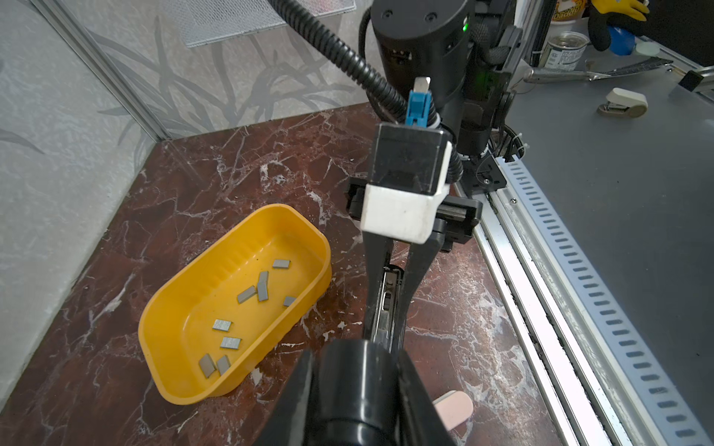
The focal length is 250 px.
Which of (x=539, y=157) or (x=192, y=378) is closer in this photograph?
(x=192, y=378)

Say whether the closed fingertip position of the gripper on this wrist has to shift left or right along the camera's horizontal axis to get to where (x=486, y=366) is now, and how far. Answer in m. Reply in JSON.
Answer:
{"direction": "right", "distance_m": 0.156}

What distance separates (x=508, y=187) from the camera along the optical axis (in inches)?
17.19

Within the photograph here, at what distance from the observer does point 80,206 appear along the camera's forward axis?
0.52 metres

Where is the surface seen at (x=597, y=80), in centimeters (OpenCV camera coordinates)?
(53.9, -29.6, 55.8)

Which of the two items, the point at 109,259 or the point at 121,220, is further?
the point at 121,220

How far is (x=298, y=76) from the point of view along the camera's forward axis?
66.5 cm

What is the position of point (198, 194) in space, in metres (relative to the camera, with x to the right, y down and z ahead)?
(-0.342, -0.055, 0.541)

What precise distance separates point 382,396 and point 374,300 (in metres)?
0.12

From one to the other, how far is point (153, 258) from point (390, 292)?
483mm

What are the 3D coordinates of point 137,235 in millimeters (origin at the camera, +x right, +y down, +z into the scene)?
(-437, 25, 500)

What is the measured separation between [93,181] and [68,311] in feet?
0.91

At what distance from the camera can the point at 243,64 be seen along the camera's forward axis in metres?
0.63

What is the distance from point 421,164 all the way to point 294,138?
557 millimetres

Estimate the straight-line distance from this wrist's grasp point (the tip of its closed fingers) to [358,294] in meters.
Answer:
0.28

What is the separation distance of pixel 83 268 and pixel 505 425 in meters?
0.71

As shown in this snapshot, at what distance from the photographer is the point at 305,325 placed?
1.163 ft

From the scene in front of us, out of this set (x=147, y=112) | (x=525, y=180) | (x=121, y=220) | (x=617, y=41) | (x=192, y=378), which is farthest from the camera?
(x=147, y=112)

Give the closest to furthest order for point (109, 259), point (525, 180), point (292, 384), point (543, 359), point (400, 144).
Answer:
point (292, 384) → point (400, 144) → point (543, 359) → point (525, 180) → point (109, 259)

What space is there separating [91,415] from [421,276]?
1.540 ft

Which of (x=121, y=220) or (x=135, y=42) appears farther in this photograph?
(x=135, y=42)

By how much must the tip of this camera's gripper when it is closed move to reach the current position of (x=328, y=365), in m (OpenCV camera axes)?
(-0.008, -0.010, -0.019)

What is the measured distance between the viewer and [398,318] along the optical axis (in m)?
0.18

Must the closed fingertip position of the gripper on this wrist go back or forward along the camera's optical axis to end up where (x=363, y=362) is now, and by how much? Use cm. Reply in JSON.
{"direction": "back", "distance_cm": 2.1}

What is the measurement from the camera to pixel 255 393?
0.32 metres

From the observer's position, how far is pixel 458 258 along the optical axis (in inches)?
14.88

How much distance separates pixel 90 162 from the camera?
1.816 feet
